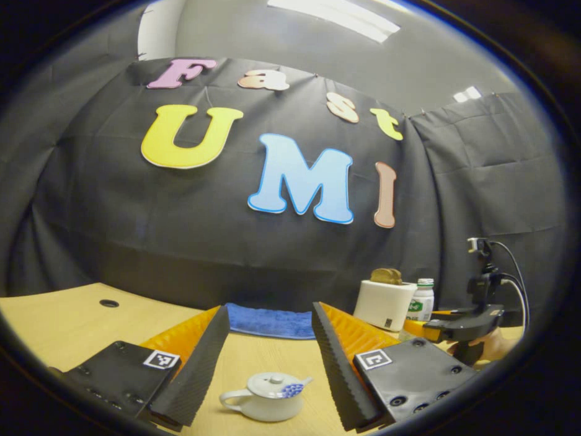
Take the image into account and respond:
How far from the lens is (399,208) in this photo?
837 mm

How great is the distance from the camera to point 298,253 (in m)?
0.630

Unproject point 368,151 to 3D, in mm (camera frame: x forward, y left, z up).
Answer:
(844, -376, 359)

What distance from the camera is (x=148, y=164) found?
1.717ft

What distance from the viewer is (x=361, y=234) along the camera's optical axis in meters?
0.730

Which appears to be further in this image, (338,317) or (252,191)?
(252,191)

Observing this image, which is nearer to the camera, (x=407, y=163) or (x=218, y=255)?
(x=218, y=255)

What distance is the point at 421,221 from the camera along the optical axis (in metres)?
0.832

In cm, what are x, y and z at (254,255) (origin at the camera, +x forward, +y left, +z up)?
(58.7, 10.9, -13.2)

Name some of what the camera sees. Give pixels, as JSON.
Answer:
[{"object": "teapot", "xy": [266, 397]}, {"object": "table", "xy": [56, 316]}]

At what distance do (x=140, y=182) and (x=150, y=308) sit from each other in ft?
1.515

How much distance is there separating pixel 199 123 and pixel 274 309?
81.9cm

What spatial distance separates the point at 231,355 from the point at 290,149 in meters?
0.741

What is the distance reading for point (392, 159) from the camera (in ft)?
2.925

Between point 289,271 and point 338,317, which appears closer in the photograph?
point 338,317

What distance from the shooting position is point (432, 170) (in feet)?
3.000

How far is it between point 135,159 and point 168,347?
0.716 m

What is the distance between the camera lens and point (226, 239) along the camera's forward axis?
0.572 m
